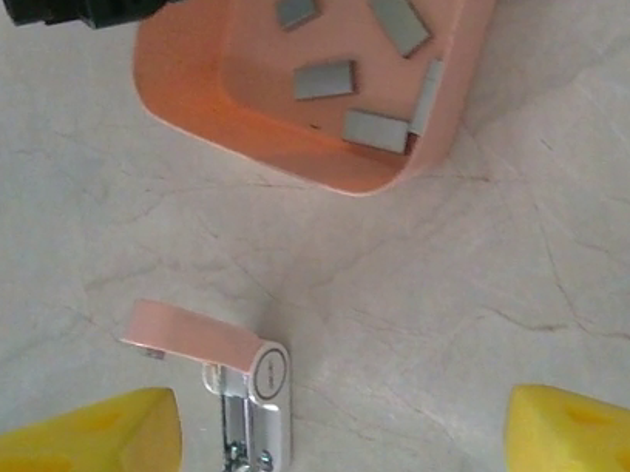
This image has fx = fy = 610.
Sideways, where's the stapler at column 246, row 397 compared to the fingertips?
left by 3.7 cm
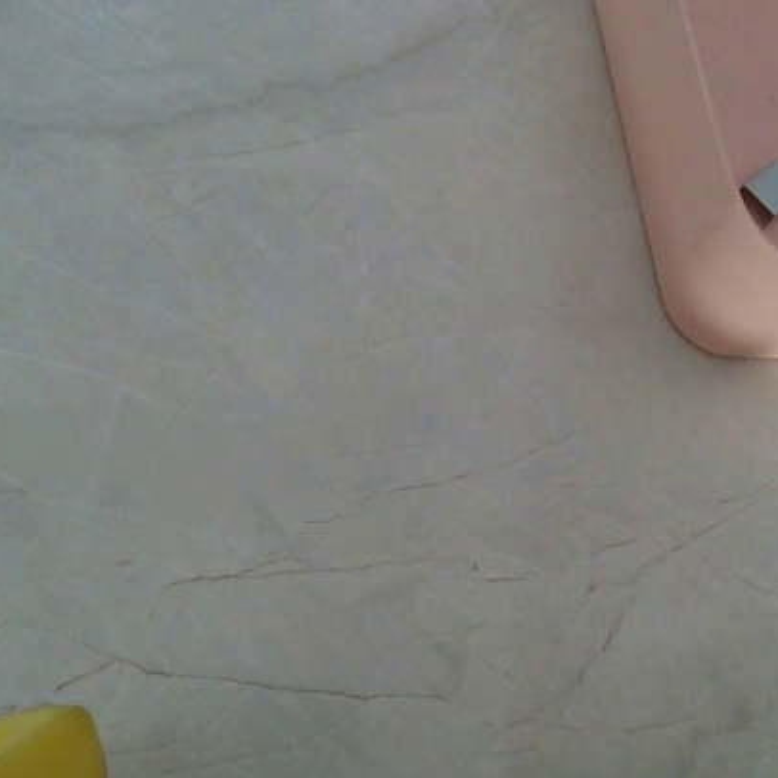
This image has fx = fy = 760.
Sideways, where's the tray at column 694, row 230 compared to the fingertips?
right by 4.8 cm
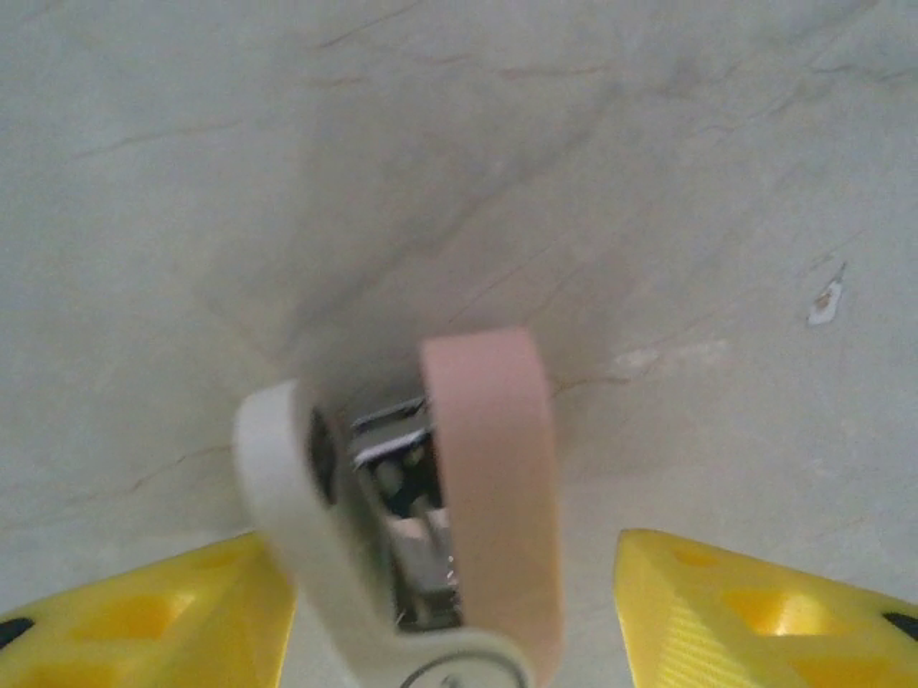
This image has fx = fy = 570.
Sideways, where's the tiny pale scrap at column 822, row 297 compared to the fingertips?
right by 6.4 cm
